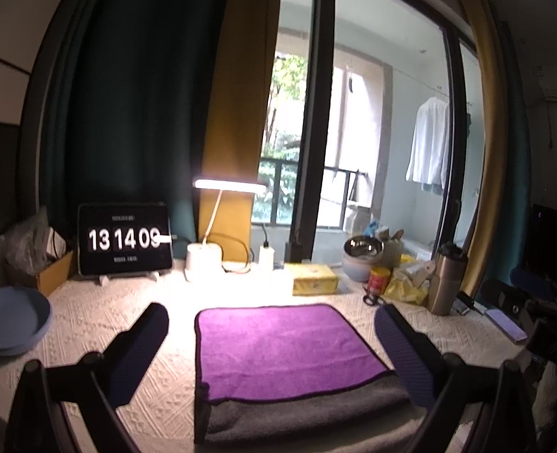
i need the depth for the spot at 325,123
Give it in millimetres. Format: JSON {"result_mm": 780}
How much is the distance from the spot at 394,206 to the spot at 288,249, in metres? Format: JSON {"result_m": 2.215}
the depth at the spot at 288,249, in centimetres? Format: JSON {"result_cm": 68.9}
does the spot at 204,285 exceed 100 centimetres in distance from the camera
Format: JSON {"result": false}
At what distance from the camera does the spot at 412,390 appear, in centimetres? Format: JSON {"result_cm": 6.8}
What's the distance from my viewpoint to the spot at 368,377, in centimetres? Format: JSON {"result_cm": 31.2}
